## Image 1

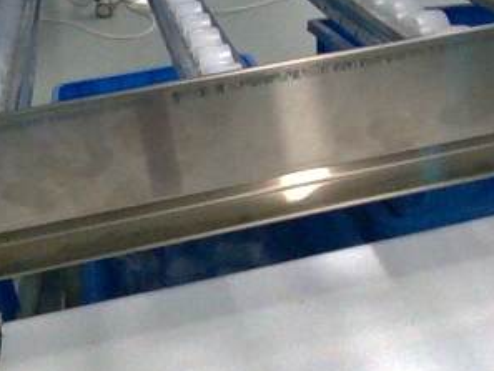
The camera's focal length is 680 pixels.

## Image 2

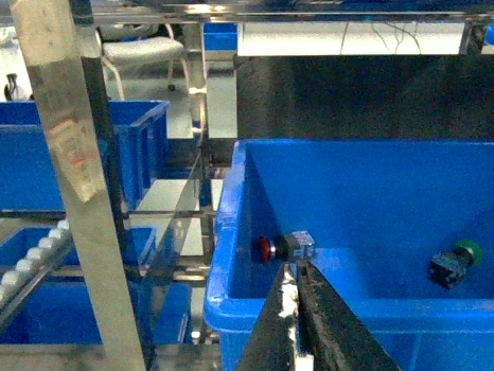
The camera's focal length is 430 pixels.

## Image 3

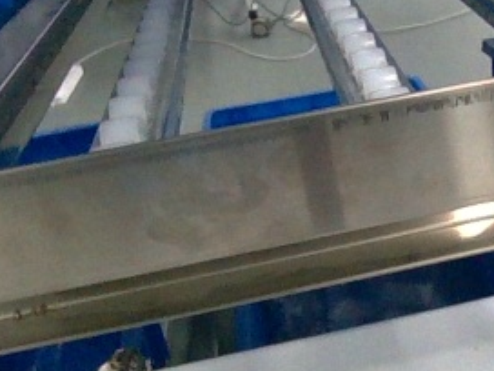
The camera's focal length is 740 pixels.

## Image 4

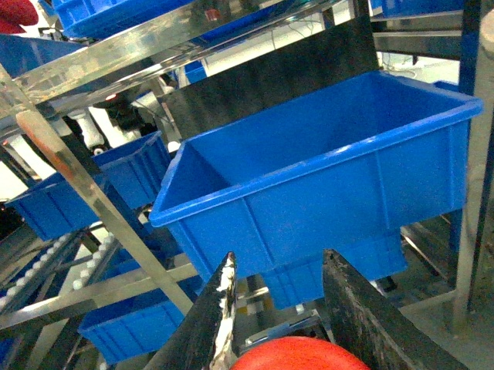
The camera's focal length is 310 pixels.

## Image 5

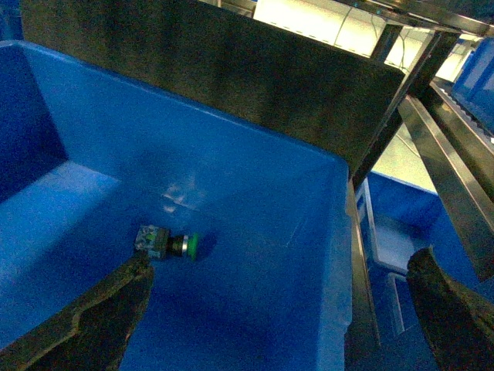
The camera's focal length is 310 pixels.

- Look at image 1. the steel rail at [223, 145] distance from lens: 35.2 cm.
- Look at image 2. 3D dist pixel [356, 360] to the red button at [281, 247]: 51.7 cm.
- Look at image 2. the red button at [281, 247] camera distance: 58.2 cm.
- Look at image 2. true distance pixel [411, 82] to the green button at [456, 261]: 23.5 cm.
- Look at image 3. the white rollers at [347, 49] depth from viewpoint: 49.1 cm.
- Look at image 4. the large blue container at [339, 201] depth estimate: 42.5 cm.
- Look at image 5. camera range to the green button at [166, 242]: 39.2 cm.
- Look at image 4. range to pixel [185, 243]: 45.0 cm.
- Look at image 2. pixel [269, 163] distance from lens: 57.1 cm.
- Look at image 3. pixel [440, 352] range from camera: 42.1 cm.
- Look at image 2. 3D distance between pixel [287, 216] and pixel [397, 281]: 16.8 cm.
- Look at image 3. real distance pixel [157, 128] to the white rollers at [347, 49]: 13.6 cm.
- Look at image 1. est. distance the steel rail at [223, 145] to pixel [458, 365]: 19.1 cm.
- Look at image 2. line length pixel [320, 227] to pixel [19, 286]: 41.9 cm.
